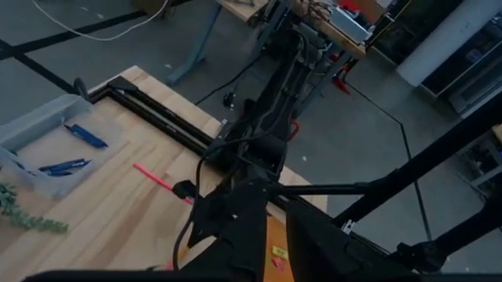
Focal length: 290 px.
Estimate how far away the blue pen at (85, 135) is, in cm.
62.4
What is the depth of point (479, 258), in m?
3.32
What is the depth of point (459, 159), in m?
5.22
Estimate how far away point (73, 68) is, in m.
2.01
